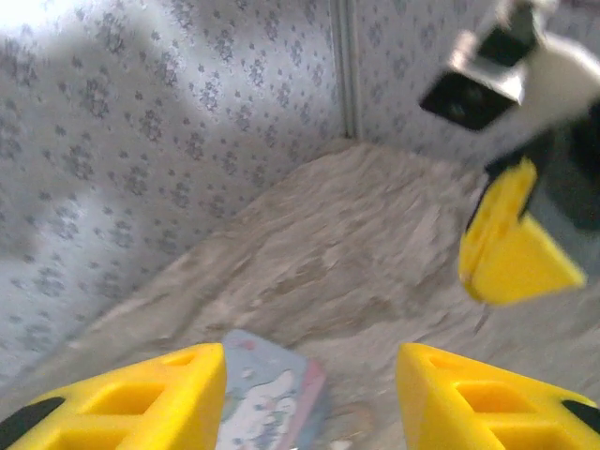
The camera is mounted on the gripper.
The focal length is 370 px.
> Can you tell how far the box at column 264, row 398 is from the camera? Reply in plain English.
Its depth is about 36.7 centimeters.
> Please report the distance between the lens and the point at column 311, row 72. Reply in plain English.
Somewhere near 79.9 centimeters.
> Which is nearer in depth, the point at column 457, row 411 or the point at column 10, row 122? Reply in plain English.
The closer one is the point at column 457, row 411.
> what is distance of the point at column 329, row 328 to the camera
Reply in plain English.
It's roughly 50.7 centimeters from the lens.
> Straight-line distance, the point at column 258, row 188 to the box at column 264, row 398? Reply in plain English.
Roughly 48.5 centimeters.
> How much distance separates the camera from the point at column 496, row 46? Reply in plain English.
Approximately 16.7 centimeters.
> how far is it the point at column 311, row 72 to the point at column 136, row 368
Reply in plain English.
That's roughly 81.0 centimeters.
